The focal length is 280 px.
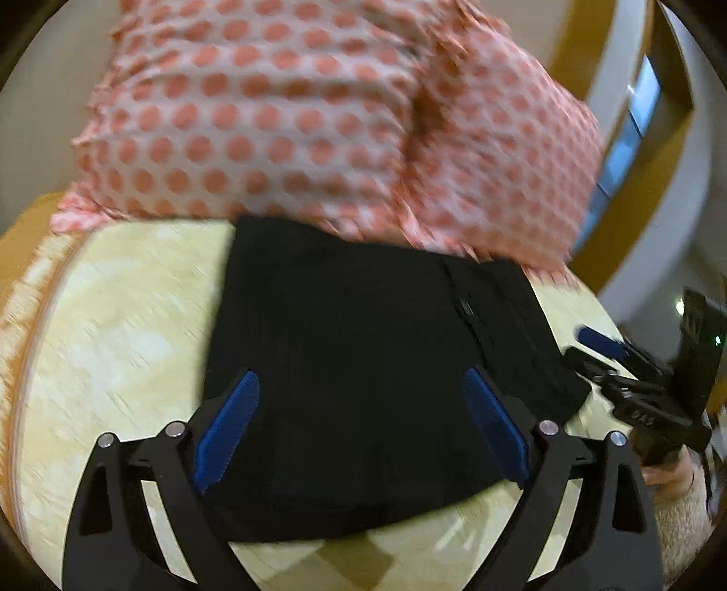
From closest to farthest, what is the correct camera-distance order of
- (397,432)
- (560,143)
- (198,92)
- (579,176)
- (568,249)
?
(397,432)
(198,92)
(560,143)
(579,176)
(568,249)

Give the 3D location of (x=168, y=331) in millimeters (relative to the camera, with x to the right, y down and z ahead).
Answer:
(-140, 24, 166)

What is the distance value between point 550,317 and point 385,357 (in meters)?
0.343

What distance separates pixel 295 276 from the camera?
208mm

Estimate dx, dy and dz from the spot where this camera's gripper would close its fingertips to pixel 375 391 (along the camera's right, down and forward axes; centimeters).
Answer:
(0.8, 2.3, 3.7)

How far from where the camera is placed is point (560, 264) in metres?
0.463

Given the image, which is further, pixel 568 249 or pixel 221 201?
pixel 568 249

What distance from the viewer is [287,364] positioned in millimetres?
159

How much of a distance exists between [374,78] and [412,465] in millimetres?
378

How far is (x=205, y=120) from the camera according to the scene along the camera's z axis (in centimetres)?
22.2

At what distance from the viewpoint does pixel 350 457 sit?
5.16 inches

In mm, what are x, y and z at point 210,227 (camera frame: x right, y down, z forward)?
(-168, -79, 270)

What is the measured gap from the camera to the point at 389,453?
0.462 ft

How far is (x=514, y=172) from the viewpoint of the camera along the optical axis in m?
0.339

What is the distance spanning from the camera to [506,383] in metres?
0.202

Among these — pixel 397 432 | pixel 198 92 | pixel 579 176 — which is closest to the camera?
pixel 397 432

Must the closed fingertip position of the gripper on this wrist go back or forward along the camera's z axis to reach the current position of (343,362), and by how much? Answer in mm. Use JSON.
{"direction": "forward", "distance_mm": 43}

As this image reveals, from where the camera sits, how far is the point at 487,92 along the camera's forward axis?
298 millimetres

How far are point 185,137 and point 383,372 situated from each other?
0.310 m

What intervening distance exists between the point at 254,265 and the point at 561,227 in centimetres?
49.9

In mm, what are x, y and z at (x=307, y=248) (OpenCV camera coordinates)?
(-46, -42, 230)

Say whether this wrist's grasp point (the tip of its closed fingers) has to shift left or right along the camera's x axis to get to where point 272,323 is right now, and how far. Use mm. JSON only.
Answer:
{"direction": "left", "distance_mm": 58}

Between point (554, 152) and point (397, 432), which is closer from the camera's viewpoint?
point (397, 432)

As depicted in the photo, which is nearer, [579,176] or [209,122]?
[209,122]

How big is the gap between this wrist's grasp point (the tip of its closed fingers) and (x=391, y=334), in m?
0.075

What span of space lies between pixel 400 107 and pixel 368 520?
413 mm

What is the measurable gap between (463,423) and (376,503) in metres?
0.083
